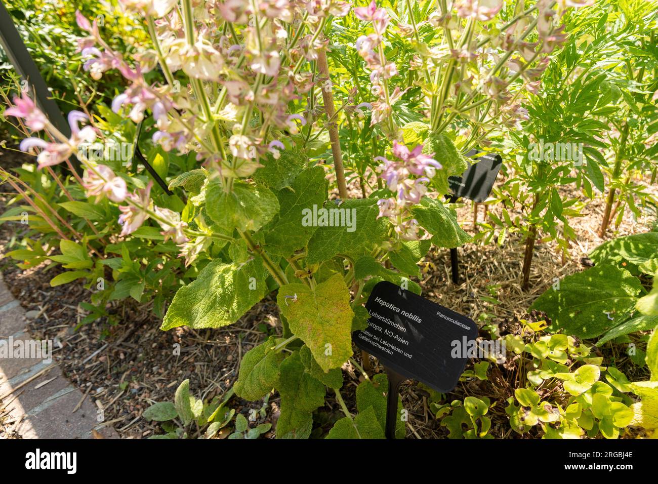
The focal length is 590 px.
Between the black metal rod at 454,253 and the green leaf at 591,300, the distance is 9 inches.
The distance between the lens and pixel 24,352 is 41 inches.
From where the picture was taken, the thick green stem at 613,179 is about 36 inches away.
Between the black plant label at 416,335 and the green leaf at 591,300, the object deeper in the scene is the green leaf.
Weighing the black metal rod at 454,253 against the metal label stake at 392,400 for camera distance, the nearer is the metal label stake.
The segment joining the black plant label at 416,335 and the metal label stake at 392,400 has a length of 4 inches.
